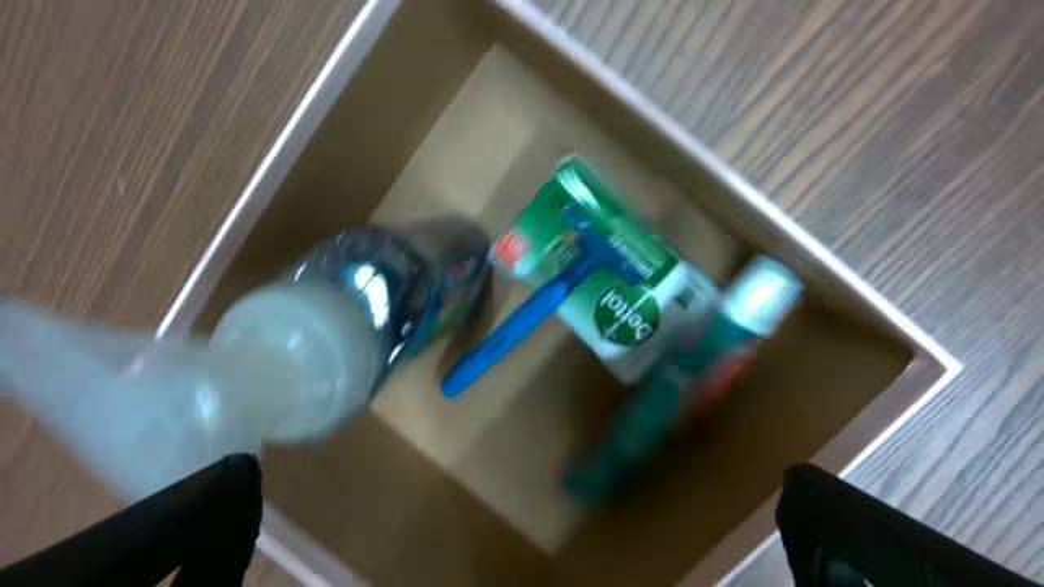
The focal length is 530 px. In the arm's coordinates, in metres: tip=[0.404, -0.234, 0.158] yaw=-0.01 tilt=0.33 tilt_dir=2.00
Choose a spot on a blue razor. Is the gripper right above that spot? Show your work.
Blue razor: pixel (522, 318)
Spot straight below the gripper: (568, 325)
Gap right in the image ≈ -0.019 m
Gap up in the image ≈ 0.004 m
Image right, in the arm's axes = (cos(yaw), sin(yaw)) = (cos(-0.01), sin(-0.01)) = (1.000, -0.010)
Image up, in the arm's axes = (-sin(yaw), cos(yaw)) = (0.010, 1.000)
Move = gap right × image right + gap up × image up = -0.019 × (1.000, -0.010) + 0.004 × (0.010, 1.000) = (-0.019, 0.004) m
New position = tip + move = (0.404, -0.234) + (-0.019, 0.004) = (0.385, -0.230) m
Distance to move = √((-0.019)² + 0.004²) = 0.019 m
Lined up (within 0.02 m)? 0.019 < 0.02, so yes
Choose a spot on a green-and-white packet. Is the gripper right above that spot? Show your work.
Green-and-white packet: pixel (615, 281)
Spot straight below the gripper: (568, 325)
Gap right in the image ≈ 0.019 m
Gap up in the image ≈ 0.020 m
Image right, in the arm's axes = (cos(yaw), sin(yaw)) = (cos(-0.01), sin(-0.01)) = (1.000, -0.010)
Image up, in the arm's axes = (-sin(yaw), cos(yaw)) = (0.010, 1.000)
Move = gap right × image right + gap up × image up = 0.019 × (1.000, -0.010) + 0.020 × (0.010, 1.000) = (0.019, 0.020) m
New position = tip + move = (0.404, -0.234) + (0.019, 0.020) = (0.423, -0.214) m
Distance to move = √(0.019² + 0.020²) = 0.028 m
Lined up (within 0.02 m)? 0.028 ≥ 0.02, so no
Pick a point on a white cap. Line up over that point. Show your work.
White cap: pixel (762, 295)
Spot straight below the gripper: (568, 325)
Gap right in the image ≈ 0.075 m
Gap up in the image ≈ 0.017 m
Image right, in the arm's axes = (cos(yaw), sin(yaw)) = (cos(-0.01), sin(-0.01)) = (1.000, -0.010)
Image up, in the arm's axes = (-sin(yaw), cos(yaw)) = (0.010, 1.000)
Move = gap right × image right + gap up × image up = 0.075 × (1.000, -0.010) + 0.017 × (0.010, 1.000) = (0.075, 0.016) m
New position = tip + move = (0.404, -0.234) + (0.075, 0.016) = (0.479, -0.218) m
Distance to move = √(0.075² + 0.016²) = 0.077 m
Already lined up (within 0.02 m)? 0.077 ≥ 0.02, so no
